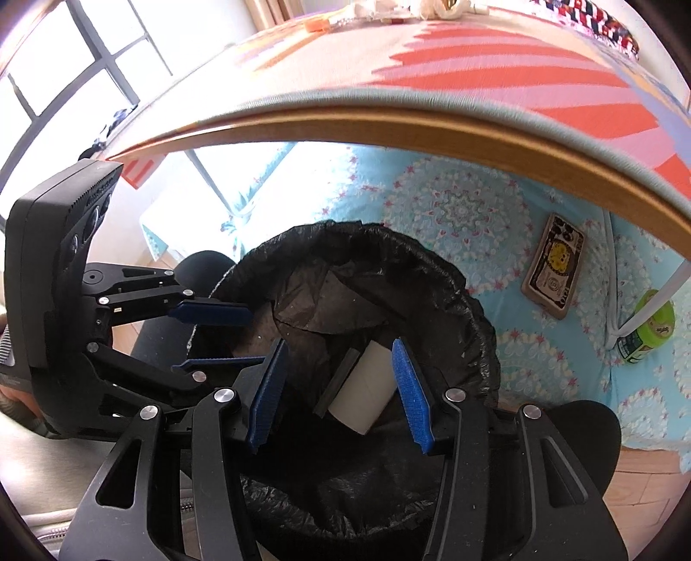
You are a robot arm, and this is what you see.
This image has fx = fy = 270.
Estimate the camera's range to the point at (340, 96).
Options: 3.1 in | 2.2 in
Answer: 3.1 in
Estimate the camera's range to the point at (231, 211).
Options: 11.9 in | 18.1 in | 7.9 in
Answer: 18.1 in
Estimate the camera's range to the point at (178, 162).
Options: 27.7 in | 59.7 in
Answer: 27.7 in
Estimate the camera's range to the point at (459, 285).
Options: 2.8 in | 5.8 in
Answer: 5.8 in
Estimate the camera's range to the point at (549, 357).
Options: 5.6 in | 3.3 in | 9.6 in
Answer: 9.6 in
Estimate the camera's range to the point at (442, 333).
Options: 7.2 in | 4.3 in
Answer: 7.2 in
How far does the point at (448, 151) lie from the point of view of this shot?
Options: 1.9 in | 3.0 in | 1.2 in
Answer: 3.0 in
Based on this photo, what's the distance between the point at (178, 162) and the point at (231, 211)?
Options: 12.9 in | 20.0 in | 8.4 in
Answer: 20.0 in
